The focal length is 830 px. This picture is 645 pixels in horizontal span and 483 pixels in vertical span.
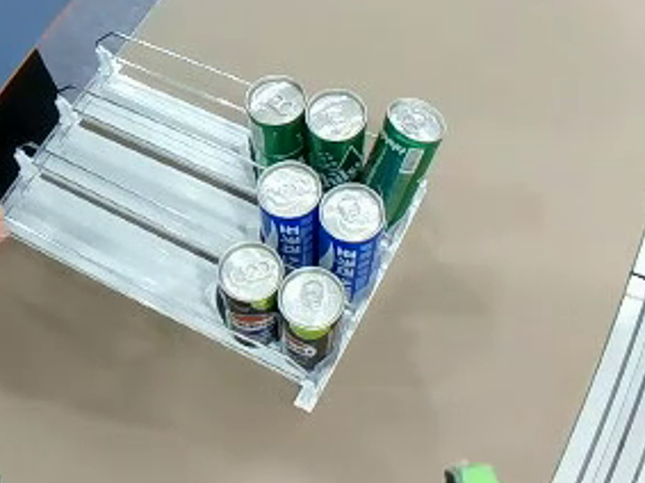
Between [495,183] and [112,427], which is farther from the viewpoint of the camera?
[495,183]

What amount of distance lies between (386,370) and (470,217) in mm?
178

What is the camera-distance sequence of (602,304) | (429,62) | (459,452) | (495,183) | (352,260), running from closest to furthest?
(352,260)
(459,452)
(602,304)
(495,183)
(429,62)

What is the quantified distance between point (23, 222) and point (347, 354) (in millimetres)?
346

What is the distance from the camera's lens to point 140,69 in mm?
870

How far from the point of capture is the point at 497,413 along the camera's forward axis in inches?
28.19

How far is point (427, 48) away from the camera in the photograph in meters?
0.89

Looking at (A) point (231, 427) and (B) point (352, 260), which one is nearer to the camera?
(B) point (352, 260)

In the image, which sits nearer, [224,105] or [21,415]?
[21,415]

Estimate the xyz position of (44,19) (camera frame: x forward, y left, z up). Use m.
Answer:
(0.571, 0.205, 0.167)

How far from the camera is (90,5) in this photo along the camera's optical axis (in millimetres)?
2097

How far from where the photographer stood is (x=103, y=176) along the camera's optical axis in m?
0.81

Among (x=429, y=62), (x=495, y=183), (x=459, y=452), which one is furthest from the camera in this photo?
(x=429, y=62)

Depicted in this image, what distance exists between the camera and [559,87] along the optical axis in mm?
872

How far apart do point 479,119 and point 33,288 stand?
0.49m

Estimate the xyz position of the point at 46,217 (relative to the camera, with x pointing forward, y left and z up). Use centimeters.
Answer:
(78.6, 27.4, 2.4)

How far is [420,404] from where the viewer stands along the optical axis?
719 millimetres

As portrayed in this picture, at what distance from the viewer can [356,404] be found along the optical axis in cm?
71.8

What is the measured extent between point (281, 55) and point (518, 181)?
28.9cm

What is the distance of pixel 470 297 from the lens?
764 mm

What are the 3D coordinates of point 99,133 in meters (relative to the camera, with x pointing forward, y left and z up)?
(0.832, 0.233, 0.114)

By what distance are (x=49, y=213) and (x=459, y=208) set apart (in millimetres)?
409

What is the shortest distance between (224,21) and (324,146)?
298 millimetres
